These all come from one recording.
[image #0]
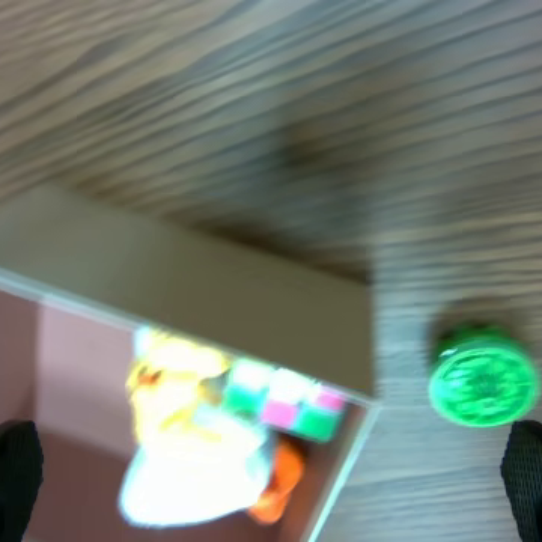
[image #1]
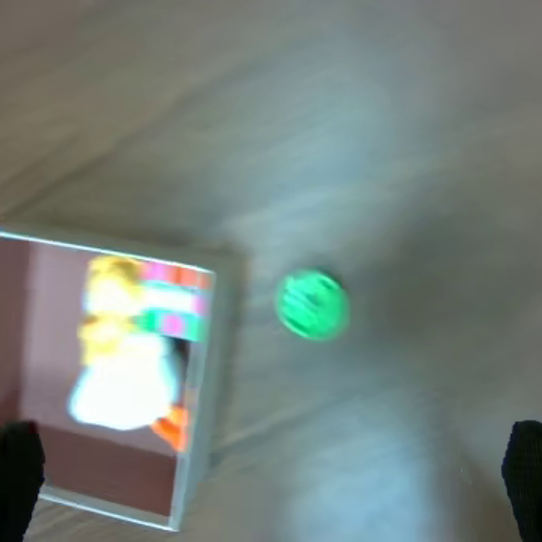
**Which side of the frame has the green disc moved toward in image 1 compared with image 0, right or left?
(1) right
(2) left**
(2) left

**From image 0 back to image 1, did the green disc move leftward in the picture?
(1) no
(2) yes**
(2) yes

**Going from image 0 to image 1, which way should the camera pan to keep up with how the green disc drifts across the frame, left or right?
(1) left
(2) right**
(1) left

